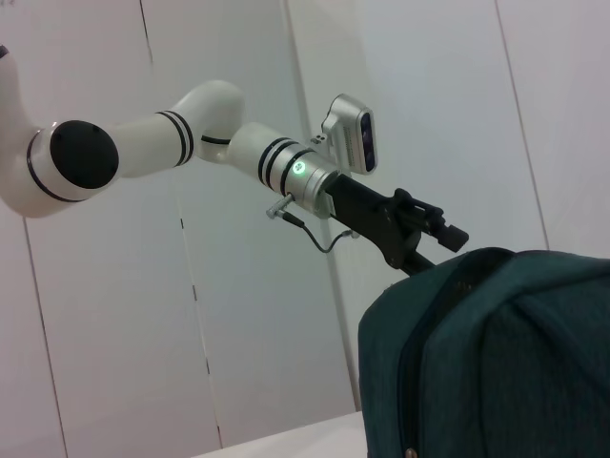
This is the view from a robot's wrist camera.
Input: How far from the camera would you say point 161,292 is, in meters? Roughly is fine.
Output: 1.52 m
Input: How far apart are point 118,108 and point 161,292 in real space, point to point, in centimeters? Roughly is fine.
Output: 50 cm
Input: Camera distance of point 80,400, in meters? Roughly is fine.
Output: 1.47 m
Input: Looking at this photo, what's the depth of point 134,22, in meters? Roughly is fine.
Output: 1.54 m
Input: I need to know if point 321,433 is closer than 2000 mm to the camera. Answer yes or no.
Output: yes
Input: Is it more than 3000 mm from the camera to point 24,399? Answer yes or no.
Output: no
